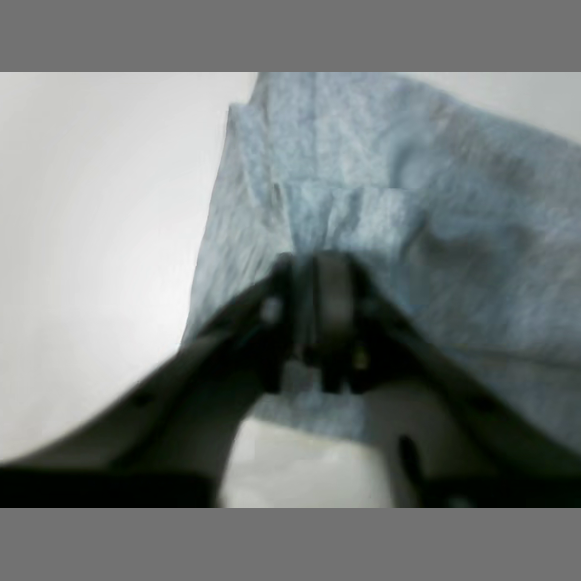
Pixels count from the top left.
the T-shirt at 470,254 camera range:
6 inches
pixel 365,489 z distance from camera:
7 inches
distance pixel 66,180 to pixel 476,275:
9 inches
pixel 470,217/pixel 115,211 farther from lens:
pixel 115,211
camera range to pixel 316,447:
7 inches
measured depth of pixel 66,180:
8 inches
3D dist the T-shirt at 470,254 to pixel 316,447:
5 inches
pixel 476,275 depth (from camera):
6 inches
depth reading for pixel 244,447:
7 inches
